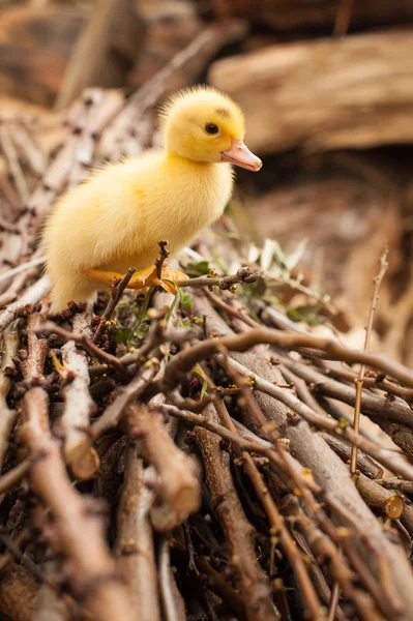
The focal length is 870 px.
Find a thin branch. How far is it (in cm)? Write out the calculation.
Pixel: (362, 366)
Opposite edges: (352, 474), (385, 250)
Apparent size = √((385 - 352)² + (474 - 250)²) = 226 px
Physical size ≈ 10.8 cm
Distance from the camera = focal length · physical size / apparent size = 870 · 10.8 / 226 = 41.6 cm
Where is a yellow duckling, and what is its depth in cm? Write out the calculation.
Pixel: (147, 201)
Opposite edges: (52, 292), (240, 112)
Apparent size = √((240 - 52)² + (292 - 112)²) = 260 px
Physical size ≈ 11.8 cm
Distance from the camera = focal length · physical size / apparent size = 870 · 11.8 / 260 = 39.5 cm
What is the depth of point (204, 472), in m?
0.362
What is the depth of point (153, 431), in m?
0.310
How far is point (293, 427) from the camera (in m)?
0.364
